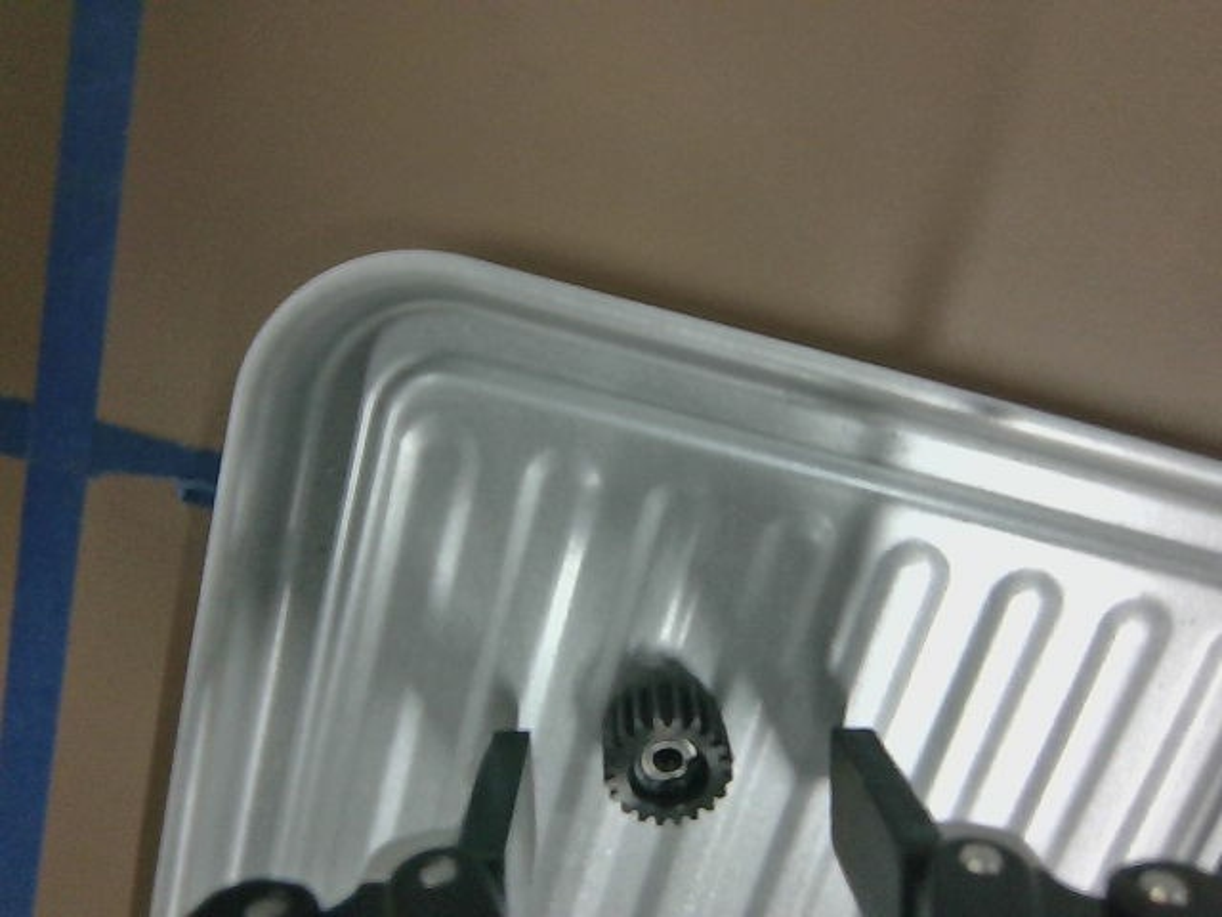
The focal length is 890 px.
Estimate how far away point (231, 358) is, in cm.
14.0
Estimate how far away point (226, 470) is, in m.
0.133
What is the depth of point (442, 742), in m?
0.155
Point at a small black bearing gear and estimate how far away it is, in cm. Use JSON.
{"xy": [669, 763], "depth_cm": 14.7}
